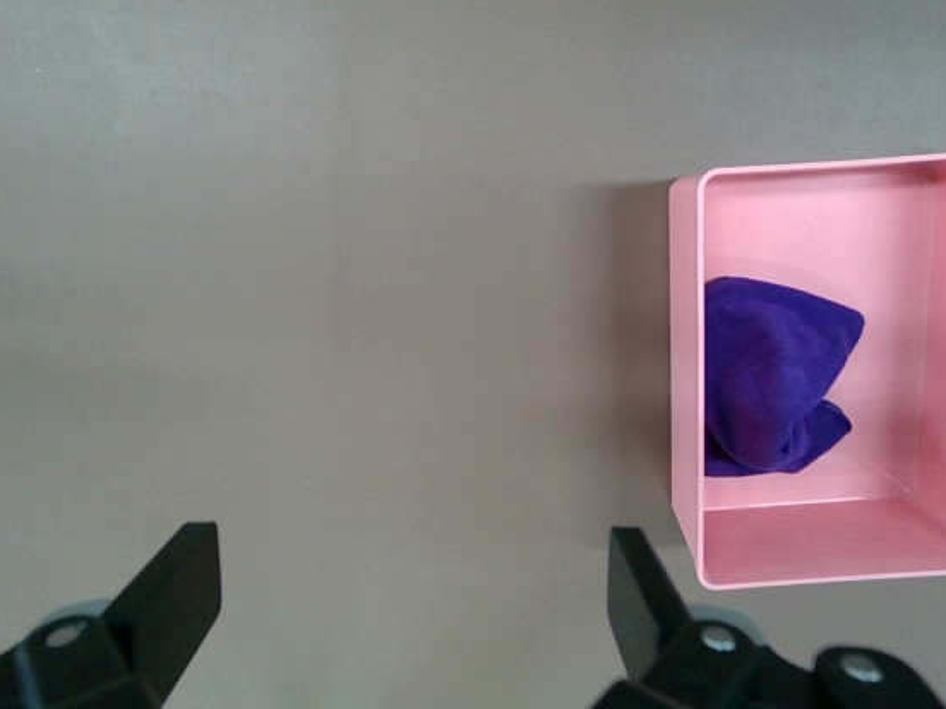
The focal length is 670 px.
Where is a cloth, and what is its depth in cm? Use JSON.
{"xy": [778, 341], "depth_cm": 52.1}
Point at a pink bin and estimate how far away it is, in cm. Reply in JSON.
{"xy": [900, 238], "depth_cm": 55.4}
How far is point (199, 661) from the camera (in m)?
0.639
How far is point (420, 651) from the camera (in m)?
0.635
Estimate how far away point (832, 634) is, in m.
0.630
